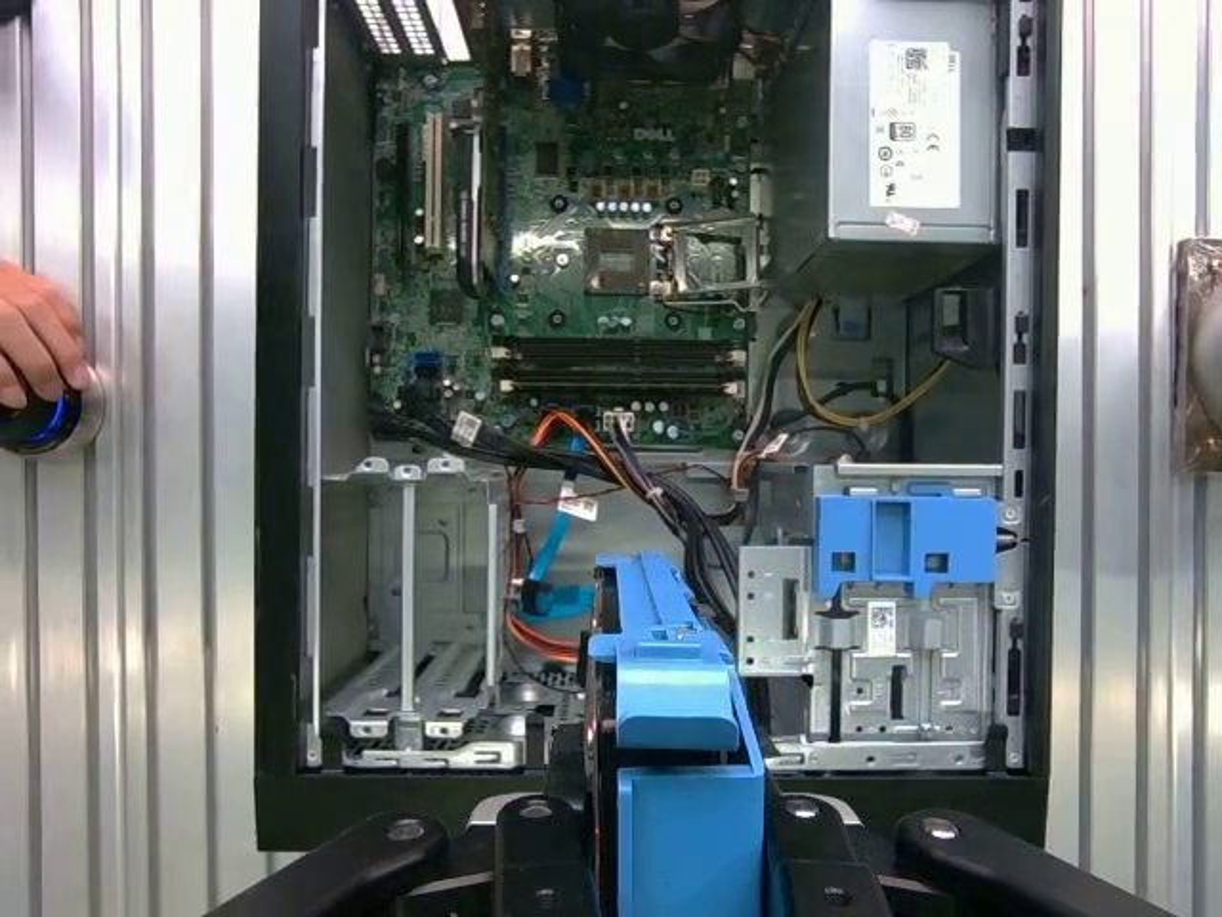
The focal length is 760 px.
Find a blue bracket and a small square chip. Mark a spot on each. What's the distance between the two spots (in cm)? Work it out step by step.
Blue bracket: at (927, 535), depth ≈ 34.0 cm
Small square chip: at (617, 256), depth ≈ 48.9 cm
Gap in the image plane ≈ 21.6 cm
Depth gap = 48.9 - 34.0 = 14.9 cm
Total distance = √(gap in the image plane² + depth gap²) = √(21.6² + 14.9²) = 26.2 cm
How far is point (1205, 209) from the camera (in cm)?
51.7
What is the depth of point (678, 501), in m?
0.433
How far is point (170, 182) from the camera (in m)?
0.504
